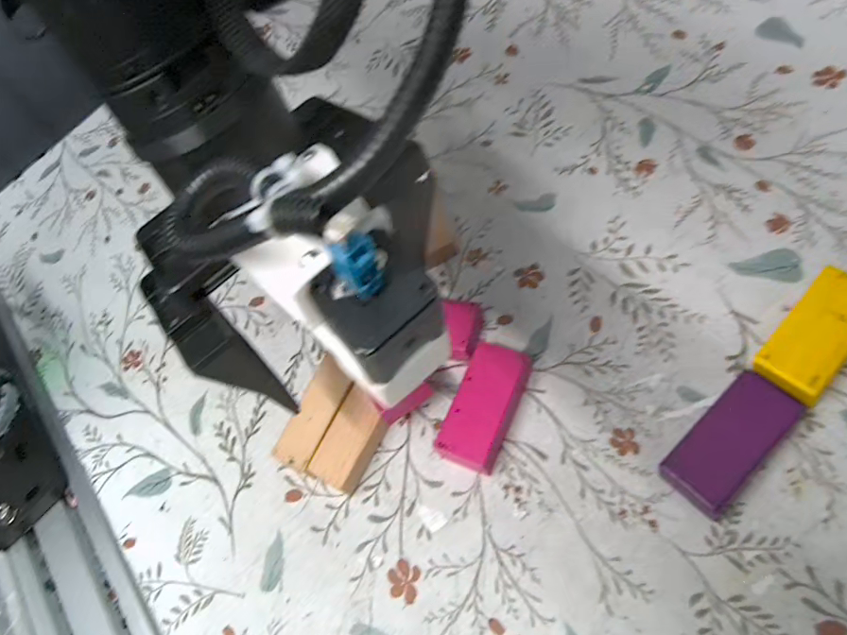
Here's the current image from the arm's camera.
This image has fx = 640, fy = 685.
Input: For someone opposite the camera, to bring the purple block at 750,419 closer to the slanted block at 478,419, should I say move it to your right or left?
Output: Right
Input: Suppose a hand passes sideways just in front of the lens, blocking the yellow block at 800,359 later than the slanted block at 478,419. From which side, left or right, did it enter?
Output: Left
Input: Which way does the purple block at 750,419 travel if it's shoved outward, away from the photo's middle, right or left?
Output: Right
